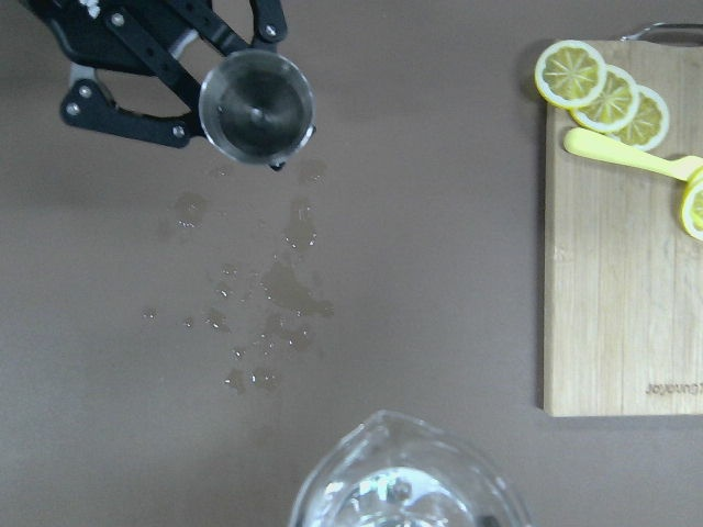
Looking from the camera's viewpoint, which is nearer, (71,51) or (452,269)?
(71,51)

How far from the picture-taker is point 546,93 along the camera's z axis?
1.412 ft

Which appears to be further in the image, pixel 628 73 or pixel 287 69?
pixel 628 73

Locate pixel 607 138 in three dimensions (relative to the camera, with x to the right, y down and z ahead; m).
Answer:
(0.216, -0.104, 0.429)

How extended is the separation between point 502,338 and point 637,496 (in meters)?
0.196

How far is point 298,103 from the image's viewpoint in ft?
0.743

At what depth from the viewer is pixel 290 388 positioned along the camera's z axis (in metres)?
0.455

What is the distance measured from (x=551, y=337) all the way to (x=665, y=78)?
24.5cm

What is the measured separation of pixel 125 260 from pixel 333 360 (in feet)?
0.668

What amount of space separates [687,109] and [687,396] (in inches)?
9.96

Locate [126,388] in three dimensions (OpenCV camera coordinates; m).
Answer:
(-0.200, 0.112, 0.450)

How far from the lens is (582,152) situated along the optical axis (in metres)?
0.431

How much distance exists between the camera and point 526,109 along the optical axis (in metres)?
0.454

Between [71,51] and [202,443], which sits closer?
[71,51]

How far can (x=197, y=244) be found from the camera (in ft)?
1.473

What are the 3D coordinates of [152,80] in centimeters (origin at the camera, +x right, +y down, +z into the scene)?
(-17.5, -15.8, 44.3)

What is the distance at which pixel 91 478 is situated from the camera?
1.481 ft

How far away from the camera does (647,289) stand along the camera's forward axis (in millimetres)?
445

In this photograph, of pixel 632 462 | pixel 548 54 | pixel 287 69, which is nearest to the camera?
pixel 287 69

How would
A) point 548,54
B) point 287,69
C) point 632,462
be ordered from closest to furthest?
point 287,69, point 548,54, point 632,462

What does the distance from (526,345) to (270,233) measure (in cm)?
25.2

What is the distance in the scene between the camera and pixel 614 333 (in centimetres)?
44.5

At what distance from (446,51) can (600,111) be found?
14.1 centimetres
